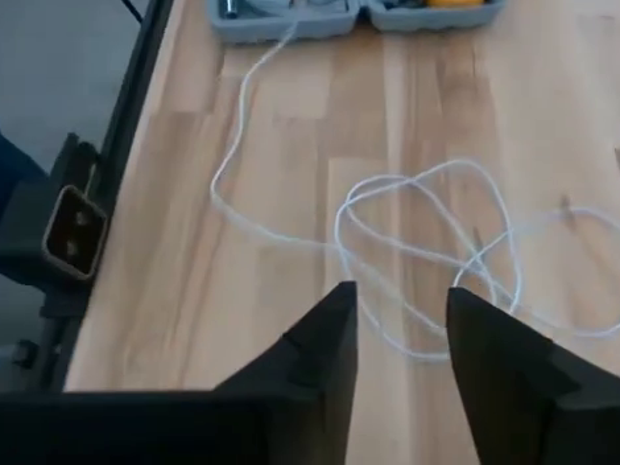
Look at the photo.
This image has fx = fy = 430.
How far should I advance the hand so its fingertips are level with the grey tool case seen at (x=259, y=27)?
Answer:
Approximately 27.0 centimeters
Which way to the grey tool case from the tool tip, left or right?
Answer:
Left
In the wrist camera image, does the gripper need to move up or down to point straight at the grey tool case?
Answer:
Up
